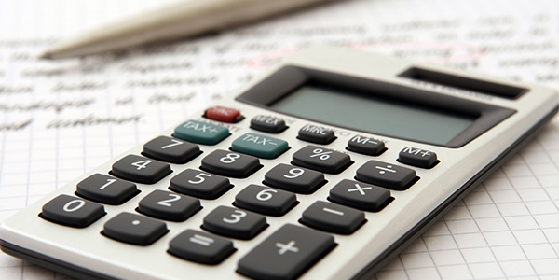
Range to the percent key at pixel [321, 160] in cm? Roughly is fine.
18 cm

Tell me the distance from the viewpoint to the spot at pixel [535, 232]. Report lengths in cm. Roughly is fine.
18 cm

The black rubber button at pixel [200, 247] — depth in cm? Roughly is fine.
15 cm

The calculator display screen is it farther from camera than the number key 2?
Yes

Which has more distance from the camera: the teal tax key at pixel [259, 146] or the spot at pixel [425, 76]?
The spot at pixel [425, 76]

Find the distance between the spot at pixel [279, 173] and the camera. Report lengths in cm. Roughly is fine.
18 cm

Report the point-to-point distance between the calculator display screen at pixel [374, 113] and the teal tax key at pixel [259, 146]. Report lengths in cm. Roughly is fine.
3 cm

